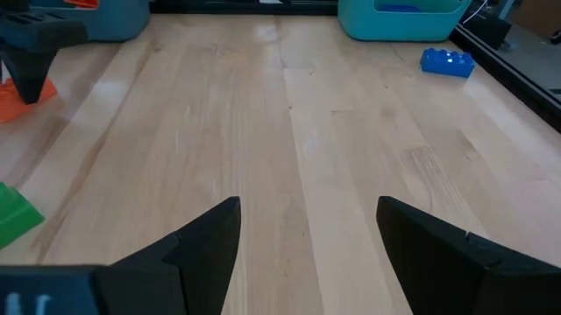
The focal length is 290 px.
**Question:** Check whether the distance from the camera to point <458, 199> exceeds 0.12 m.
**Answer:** Yes

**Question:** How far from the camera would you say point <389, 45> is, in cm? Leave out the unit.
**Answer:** 44.8

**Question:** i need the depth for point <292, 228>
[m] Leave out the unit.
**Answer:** 0.211

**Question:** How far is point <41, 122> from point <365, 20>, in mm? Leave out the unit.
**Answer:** 430

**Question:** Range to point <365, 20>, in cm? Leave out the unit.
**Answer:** 42.5

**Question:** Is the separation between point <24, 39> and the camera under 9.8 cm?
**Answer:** No

